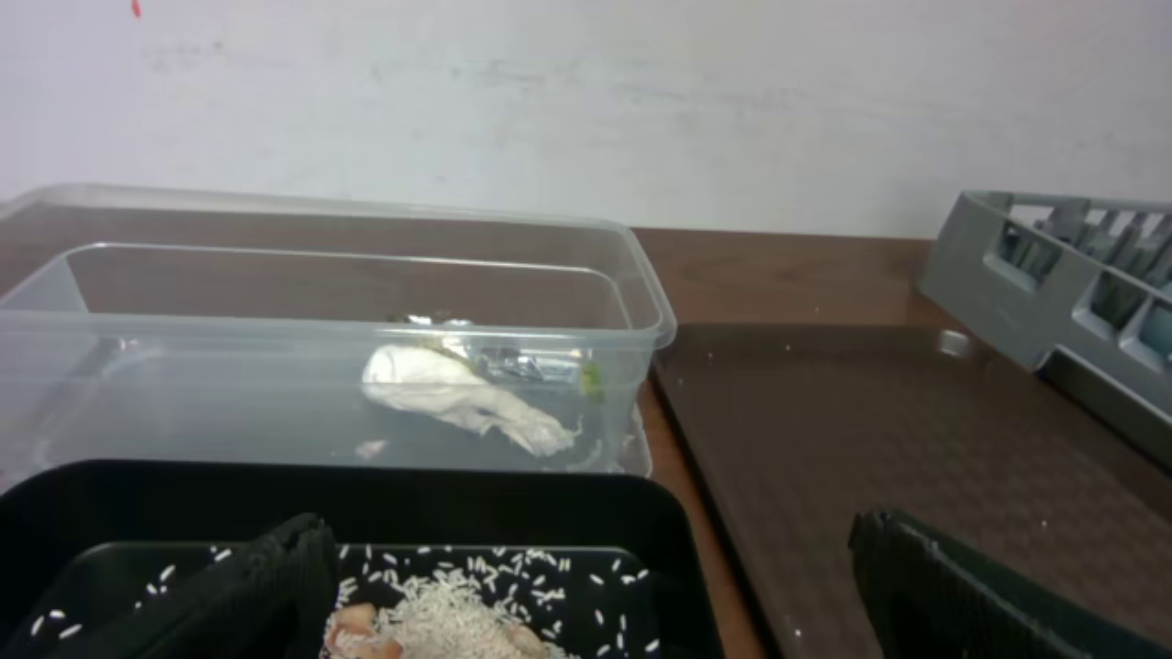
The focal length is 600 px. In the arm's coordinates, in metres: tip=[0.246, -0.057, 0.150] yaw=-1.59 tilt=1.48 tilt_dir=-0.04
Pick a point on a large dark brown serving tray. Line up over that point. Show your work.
Large dark brown serving tray: pixel (879, 421)
Going straight down, the gripper lands: below the image
Offset right in the image ≈ 0.221 m
Offset up in the image ≈ 0.244 m
Image right, in the arm's axes = (cos(yaw), sin(yaw)) = (cos(-1.59), sin(-1.59)) = (-0.019, -1.000)
Image up, in the arm's axes = (-sin(yaw), cos(yaw)) = (1.000, -0.019)
Move = offset right * image right + offset up * image up = 0.221 * (-0.019, -1.000) + 0.244 * (1.000, -0.019) = (0.240, -0.226) m
Goal = tip + move = (0.246, -0.057) + (0.240, -0.226) = (0.486, -0.283) m
Length of the move = sqrt(0.240^2 + (-0.226)^2) = 0.330 m
Lined up before moving (within 0.02 m)? 0.330 >= 0.02, so no
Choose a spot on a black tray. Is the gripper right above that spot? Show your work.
Black tray: pixel (367, 495)
Going straight down, the gripper lands: below the image
Offset right in the image ≈ -0.077 m
Offset up in the image ≈ 0.120 m
Image right, in the arm's axes = (cos(yaw), sin(yaw)) = (cos(-1.59), sin(-1.59)) = (-0.019, -1.000)
Image up, in the arm's axes = (-sin(yaw), cos(yaw)) = (1.000, -0.019)
Move = offset right * image right + offset up * image up = -0.077 * (-0.019, -1.000) + 0.120 * (1.000, -0.019) = (0.121, 0.075) m
Goal = tip + move = (0.246, -0.057) + (0.121, 0.075) = (0.367, 0.018) m
Length of the move = sqrt(0.121^2 + 0.075^2) = 0.142 m
Lined up (within 0.02 m)? 0.142 >= 0.02, so no
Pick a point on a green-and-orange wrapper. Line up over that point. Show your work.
Green-and-orange wrapper: pixel (590, 381)
Going straight down, the gripper lands: below the image
Offset right in the image ≈ 0.015 m
Offset up in the image ≈ 0.165 m
Image right, in the arm's axes = (cos(yaw), sin(yaw)) = (cos(-1.59), sin(-1.59)) = (-0.019, -1.000)
Image up, in the arm's axes = (-sin(yaw), cos(yaw)) = (1.000, -0.019)
Move = offset right * image right + offset up * image up = 0.015 * (-0.019, -1.000) + 0.165 * (1.000, -0.019) = (0.165, -0.018) m
Goal = tip + move = (0.246, -0.057) + (0.165, -0.018) = (0.411, -0.075) m
Length of the move = sqrt(0.165^2 + (-0.018)^2) = 0.166 m
Lined up before moving (within 0.02 m)? 0.166 >= 0.02, so no
